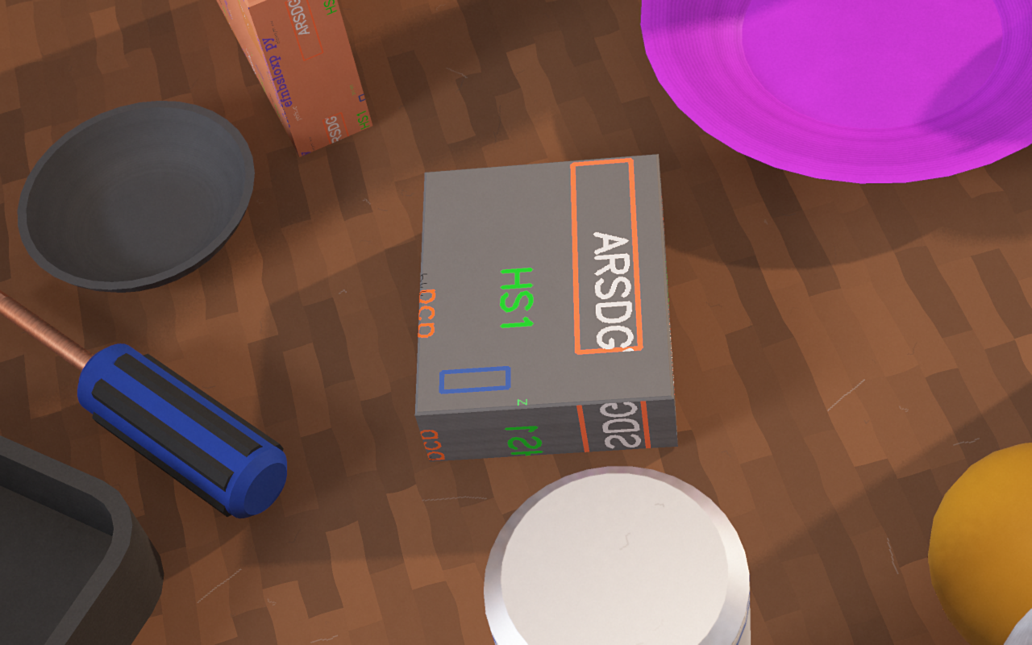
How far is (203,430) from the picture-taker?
499 mm

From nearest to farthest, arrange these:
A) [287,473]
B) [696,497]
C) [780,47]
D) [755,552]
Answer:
[696,497] → [755,552] → [287,473] → [780,47]

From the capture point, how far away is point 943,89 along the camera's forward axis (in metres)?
0.57

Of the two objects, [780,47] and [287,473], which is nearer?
[287,473]

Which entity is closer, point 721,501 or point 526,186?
point 721,501

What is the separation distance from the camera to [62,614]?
494 mm

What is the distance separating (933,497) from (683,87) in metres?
0.16

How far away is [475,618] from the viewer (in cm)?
48.1

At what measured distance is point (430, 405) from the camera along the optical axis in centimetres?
49.1

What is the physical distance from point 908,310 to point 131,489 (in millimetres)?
244

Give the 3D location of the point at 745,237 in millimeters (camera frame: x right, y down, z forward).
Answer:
(74, -27, 546)

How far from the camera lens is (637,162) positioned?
20.99 inches

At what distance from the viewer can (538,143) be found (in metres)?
0.58

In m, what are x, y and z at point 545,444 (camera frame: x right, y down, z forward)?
(0.009, 0.036, 0.503)

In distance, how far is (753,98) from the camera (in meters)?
0.57

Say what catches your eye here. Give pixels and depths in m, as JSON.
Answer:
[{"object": "box", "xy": [544, 310], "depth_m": 0.505}]

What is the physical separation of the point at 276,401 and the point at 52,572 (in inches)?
3.34

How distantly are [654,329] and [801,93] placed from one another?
0.12m
